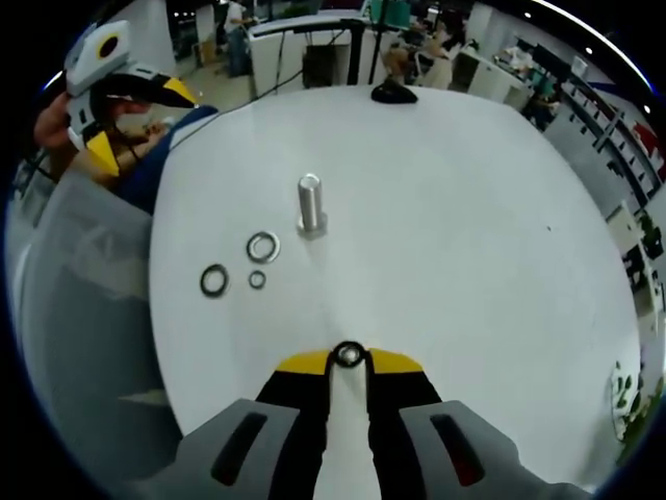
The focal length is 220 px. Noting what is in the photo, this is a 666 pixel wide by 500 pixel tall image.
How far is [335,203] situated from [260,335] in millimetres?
159

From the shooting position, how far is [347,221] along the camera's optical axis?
0.233m

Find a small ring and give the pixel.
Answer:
[349,355]

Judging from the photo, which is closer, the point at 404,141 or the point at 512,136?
the point at 404,141

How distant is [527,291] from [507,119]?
2.075 feet

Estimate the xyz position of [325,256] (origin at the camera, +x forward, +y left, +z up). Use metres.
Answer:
(0.214, 0.015, -0.002)

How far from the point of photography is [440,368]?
0.556 ft

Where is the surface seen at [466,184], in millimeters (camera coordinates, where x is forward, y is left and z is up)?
(276, -186, 103)

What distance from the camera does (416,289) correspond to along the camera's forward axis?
0.203 metres

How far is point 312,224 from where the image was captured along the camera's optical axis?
208 mm

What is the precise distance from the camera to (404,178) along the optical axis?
0.268 m

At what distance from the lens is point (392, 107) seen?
367 millimetres

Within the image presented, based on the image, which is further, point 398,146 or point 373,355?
point 398,146

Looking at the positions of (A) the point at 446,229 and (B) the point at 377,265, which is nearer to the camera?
(B) the point at 377,265

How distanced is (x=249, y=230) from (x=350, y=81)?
2.288 ft

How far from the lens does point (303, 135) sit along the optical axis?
0.989 ft

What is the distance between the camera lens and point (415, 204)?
0.250 m

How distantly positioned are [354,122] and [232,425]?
0.397 metres
